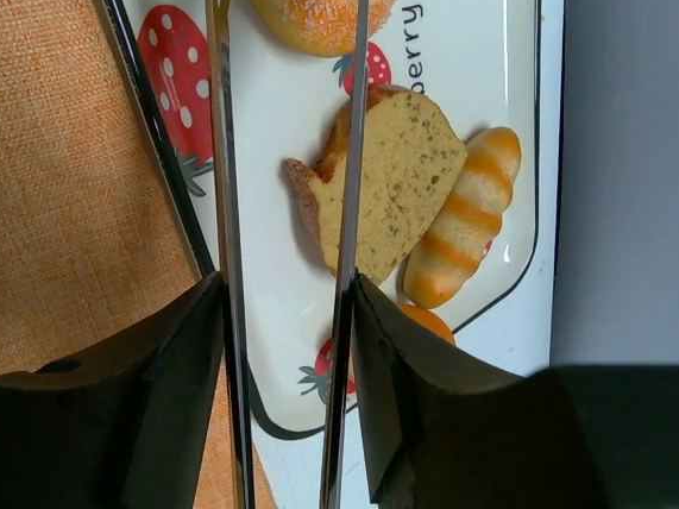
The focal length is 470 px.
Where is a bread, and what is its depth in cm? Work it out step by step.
Location: (445, 258)
Endpoints: (422, 306), (512, 131)
Size in pixels = √((512 - 422)² + (306 - 131)²) = 197 px
Physical size ≈ 13.0 cm
Depth = focal length × physical size / size in pixels = 470 × 13.0 / 197 = 31.0 cm
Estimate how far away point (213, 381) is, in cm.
12.6
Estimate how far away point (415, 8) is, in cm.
25.9
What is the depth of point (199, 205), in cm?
21.7
